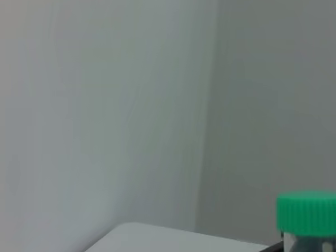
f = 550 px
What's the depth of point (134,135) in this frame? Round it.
0.81 meters
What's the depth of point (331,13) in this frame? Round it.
1.00 meters
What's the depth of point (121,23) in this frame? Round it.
0.72 meters
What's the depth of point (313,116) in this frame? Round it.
1.04 meters
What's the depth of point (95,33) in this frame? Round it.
0.67 meters
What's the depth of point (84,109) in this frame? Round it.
0.67 meters
